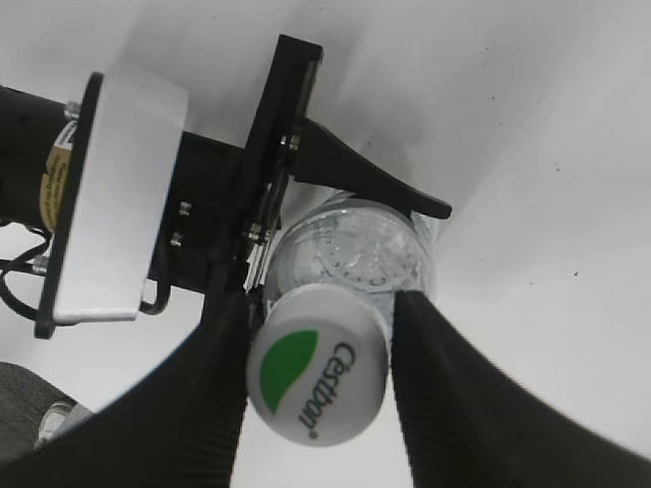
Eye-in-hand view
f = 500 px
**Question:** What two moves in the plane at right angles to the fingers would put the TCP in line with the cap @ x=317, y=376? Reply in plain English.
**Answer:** The lateral and vertical move bringing the gripper in line with the cap @ x=317, y=376 is 0.1 cm to the left and 0.5 cm down.

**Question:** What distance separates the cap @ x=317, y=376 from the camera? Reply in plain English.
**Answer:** The distance from the camera to the cap @ x=317, y=376 is 11.3 cm.

